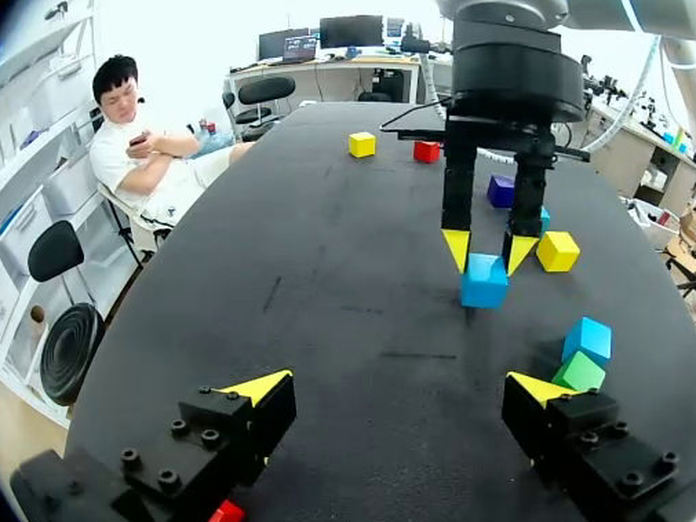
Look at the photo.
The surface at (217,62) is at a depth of 1990mm.
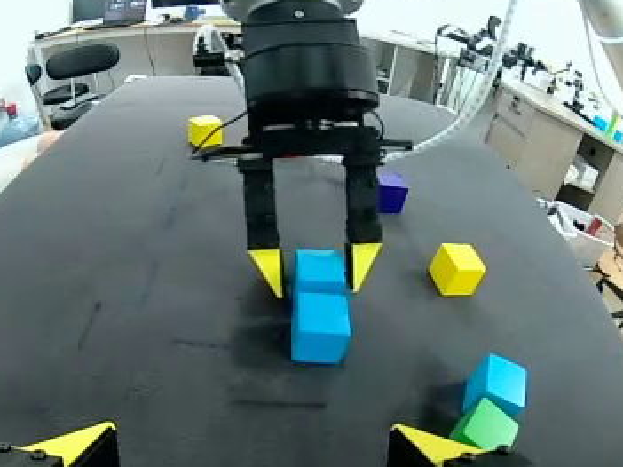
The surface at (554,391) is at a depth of 225mm.
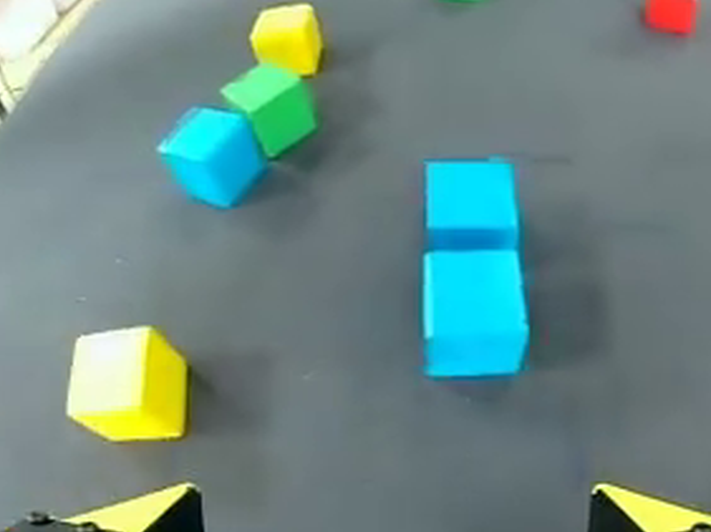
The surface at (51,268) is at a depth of 237mm.
